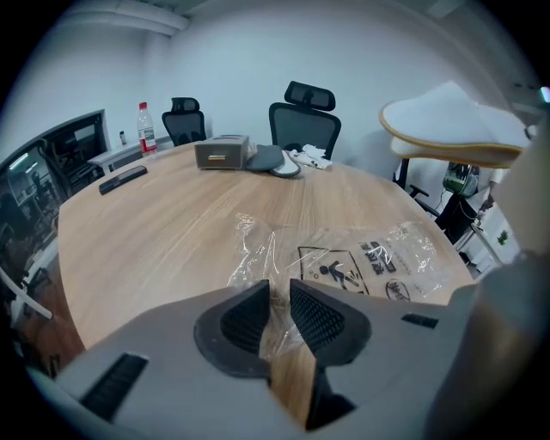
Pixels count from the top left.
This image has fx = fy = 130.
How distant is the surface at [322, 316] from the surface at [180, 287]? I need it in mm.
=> 119 millimeters
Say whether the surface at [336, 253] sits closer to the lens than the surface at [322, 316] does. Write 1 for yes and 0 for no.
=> 0
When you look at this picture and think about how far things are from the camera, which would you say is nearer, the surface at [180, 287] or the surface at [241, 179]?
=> the surface at [180, 287]
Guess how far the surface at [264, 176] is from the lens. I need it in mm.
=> 305 millimeters
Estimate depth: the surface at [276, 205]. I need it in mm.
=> 213 millimeters
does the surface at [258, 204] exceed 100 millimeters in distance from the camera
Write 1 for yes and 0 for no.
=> 1
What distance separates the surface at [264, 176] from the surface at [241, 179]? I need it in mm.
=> 58 millimeters
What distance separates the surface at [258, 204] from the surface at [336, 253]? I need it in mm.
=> 138 millimeters
